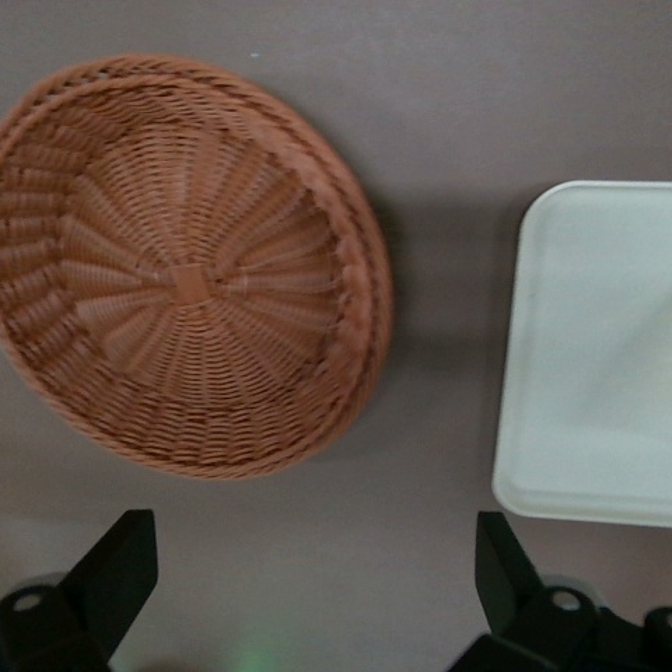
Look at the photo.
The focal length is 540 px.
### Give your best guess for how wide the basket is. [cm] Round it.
29 centimeters

